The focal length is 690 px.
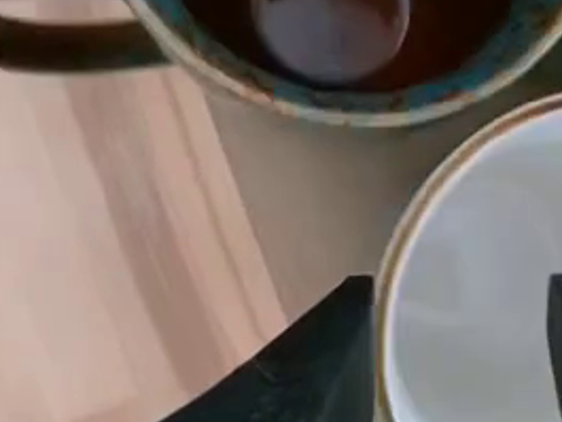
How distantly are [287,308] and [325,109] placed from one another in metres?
0.268

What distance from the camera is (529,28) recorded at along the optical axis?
0.135 meters

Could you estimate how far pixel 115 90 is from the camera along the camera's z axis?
0.384 metres

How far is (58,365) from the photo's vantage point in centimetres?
38.8

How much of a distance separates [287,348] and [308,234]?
12.02 inches

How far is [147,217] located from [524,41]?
282 millimetres

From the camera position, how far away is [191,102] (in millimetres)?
384

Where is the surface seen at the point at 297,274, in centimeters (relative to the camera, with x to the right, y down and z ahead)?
(1.1, 3.5, 38.6)

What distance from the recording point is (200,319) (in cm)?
38.7

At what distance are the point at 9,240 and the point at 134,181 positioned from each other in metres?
0.069

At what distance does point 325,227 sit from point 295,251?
0.068 ft

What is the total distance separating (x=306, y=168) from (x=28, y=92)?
149 millimetres

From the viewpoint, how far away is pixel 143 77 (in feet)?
1.260

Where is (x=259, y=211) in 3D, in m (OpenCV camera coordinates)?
(-0.010, 0.000, 0.385)

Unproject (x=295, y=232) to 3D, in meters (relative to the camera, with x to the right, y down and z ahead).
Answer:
(0.010, 0.012, 0.385)

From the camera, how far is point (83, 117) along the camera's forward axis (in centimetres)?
38.5

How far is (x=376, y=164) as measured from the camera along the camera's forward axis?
0.383 meters

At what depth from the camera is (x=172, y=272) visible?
1.267 feet
